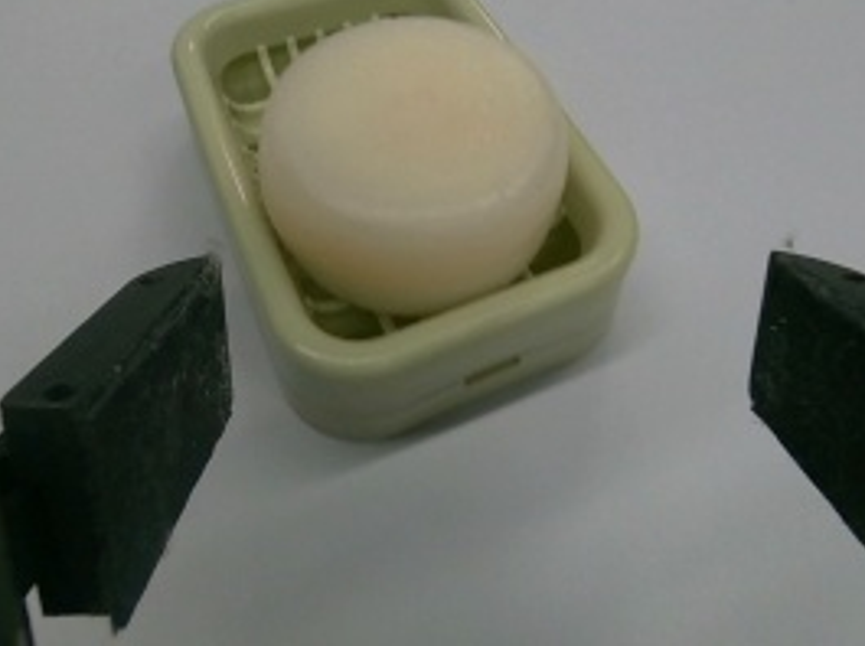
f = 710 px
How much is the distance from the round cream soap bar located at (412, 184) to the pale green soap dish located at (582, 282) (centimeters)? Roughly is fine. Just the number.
4
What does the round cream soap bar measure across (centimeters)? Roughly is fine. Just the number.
7
